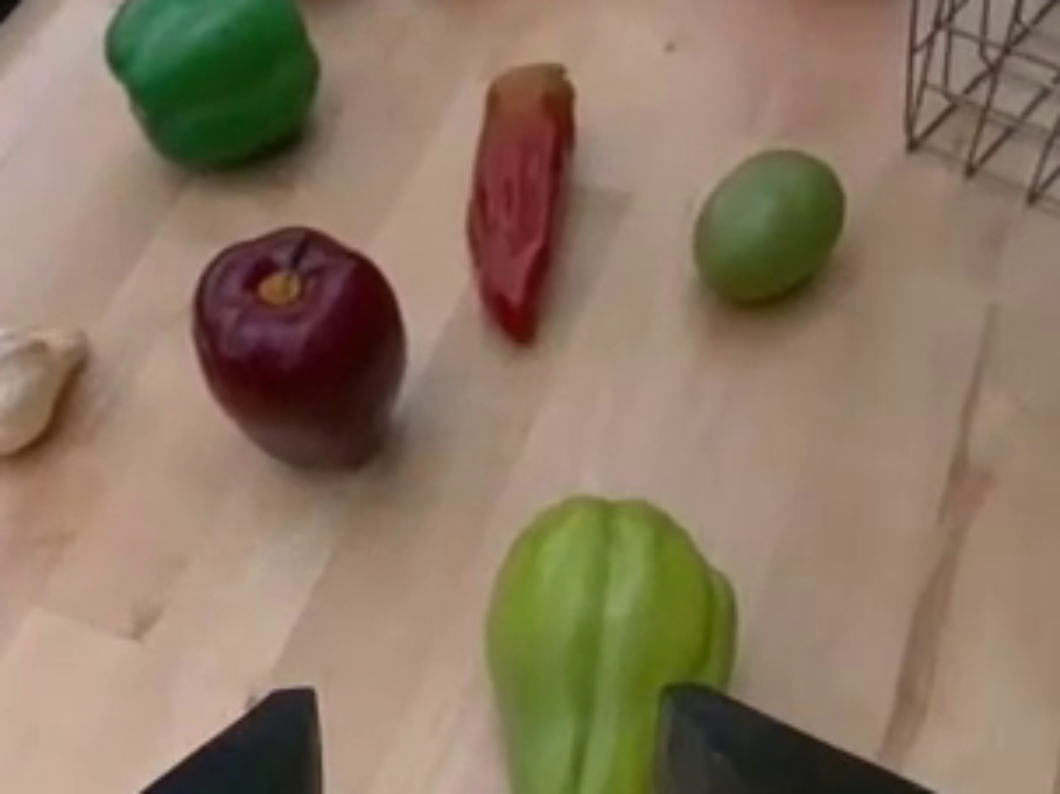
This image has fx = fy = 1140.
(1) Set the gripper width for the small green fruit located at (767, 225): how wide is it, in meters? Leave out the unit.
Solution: 0.059
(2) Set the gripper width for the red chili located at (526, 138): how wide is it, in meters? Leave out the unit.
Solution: 0.034
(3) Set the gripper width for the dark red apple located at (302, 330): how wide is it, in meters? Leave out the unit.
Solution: 0.068
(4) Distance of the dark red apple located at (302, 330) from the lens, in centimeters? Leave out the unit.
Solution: 35.8
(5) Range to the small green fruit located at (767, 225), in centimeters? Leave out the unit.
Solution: 40.1
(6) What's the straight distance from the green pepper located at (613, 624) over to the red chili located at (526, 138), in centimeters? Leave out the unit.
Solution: 22.4
